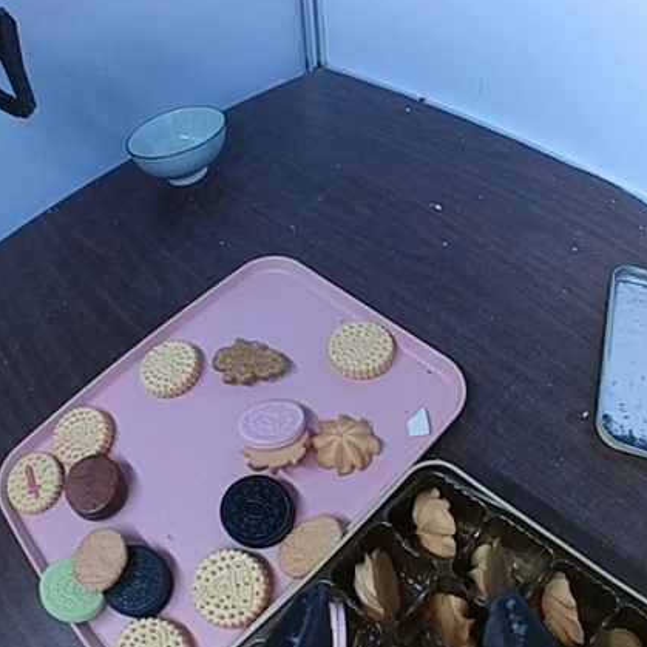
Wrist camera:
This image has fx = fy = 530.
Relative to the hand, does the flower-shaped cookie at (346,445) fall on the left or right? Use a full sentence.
To grasp the flower-shaped cookie at (346,445), the jaws have to slide left.

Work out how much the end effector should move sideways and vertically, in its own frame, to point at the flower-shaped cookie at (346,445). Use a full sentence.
To line the gripper up with the flower-shaped cookie at (346,445) in its own frame, it should move 3.6 cm left and 11.0 cm down.

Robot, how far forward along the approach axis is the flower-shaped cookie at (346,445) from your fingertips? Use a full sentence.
The approach-axis offset between the TCP and the flower-shaped cookie at (346,445) is 20.9 cm.

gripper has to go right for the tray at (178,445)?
Nope.

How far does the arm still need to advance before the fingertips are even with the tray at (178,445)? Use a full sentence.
In the gripper's forward direction, the gap from the tips to the tray at (178,445) measures 21.0 cm.

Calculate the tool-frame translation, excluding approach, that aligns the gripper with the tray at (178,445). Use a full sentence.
The in-plane displacement from the gripper axis to the tray at (178,445) amounts to 15.4 cm left and 11.7 cm down.

